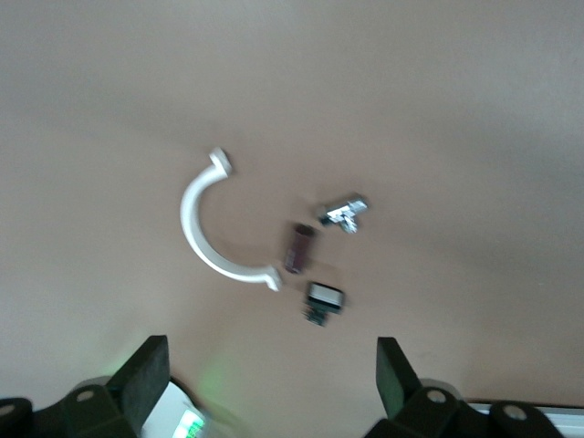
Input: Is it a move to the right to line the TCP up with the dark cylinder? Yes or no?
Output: yes
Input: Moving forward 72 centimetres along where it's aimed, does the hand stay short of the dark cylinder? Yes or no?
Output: no
